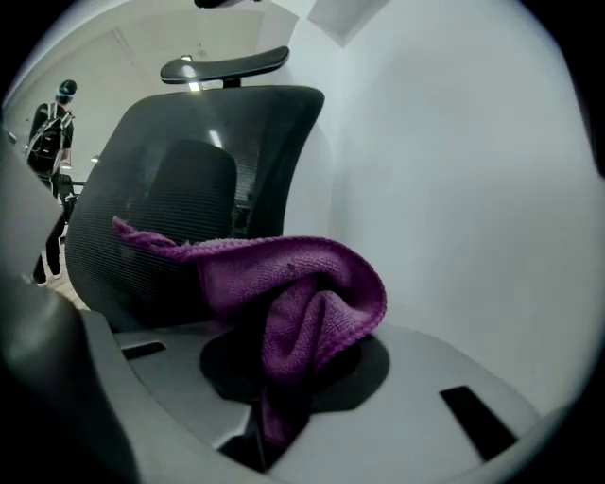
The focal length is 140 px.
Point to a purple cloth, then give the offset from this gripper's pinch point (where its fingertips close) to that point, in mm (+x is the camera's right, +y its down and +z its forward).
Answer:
[294,284], offset (4, -25, -25)

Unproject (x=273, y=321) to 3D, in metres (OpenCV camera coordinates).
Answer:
(-0.016, 0.051, 0.076)

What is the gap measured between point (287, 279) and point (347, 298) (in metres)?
0.041

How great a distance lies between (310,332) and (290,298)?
22 mm

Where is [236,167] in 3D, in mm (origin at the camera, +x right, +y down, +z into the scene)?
(-77, -84, 153)

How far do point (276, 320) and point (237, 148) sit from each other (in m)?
0.193

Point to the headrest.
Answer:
(226, 65)

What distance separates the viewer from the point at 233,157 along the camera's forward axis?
0.154m

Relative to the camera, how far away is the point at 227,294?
0.250 ft

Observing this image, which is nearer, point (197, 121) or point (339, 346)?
point (339, 346)

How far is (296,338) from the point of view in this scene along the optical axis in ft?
0.239

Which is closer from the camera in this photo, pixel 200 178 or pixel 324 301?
pixel 324 301

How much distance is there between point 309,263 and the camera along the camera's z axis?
0.078 m

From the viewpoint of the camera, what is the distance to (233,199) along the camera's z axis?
147 mm

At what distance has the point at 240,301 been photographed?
0.246 feet

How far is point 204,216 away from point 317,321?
14.8 cm

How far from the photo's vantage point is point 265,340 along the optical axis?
7.1 centimetres

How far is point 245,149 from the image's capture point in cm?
15.7

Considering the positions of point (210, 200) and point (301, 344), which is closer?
point (301, 344)
